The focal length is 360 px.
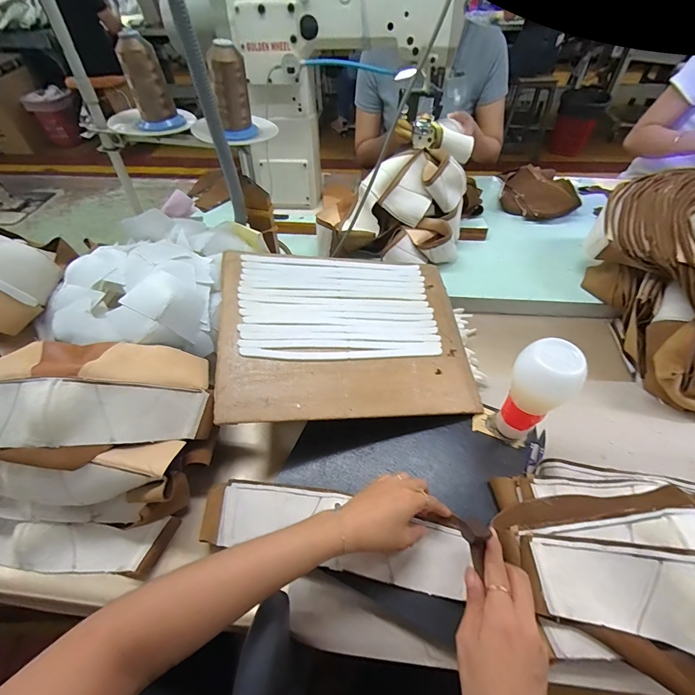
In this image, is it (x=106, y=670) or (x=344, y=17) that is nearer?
(x=106, y=670)

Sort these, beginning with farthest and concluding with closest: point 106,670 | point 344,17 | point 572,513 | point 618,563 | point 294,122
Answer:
point 294,122 > point 344,17 > point 572,513 > point 618,563 > point 106,670

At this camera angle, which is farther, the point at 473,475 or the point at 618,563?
the point at 473,475

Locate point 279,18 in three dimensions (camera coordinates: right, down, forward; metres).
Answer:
(-0.124, -0.601, 0.656)

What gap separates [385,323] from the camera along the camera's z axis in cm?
57.4

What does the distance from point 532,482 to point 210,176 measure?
1047 millimetres

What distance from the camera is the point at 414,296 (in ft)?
2.02

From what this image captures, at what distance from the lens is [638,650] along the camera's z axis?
351 mm

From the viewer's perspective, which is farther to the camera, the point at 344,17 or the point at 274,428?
the point at 344,17

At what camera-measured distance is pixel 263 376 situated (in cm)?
48.2

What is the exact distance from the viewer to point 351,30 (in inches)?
26.23

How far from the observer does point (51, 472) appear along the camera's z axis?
1.362 ft

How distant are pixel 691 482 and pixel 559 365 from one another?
28.8 cm

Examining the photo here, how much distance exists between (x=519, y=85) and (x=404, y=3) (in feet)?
7.08

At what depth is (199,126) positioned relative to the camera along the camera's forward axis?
56.3cm

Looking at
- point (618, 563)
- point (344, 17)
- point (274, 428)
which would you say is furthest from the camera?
point (344, 17)

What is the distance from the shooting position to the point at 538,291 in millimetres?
720

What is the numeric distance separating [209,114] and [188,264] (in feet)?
0.66

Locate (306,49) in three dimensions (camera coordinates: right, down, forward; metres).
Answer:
(-0.079, -0.571, 0.689)

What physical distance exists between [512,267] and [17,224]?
4.029ft

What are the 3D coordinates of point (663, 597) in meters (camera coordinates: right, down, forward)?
(0.322, 0.255, 0.367)

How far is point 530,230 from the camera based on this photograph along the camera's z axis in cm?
84.2

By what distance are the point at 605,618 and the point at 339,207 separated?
0.78 m
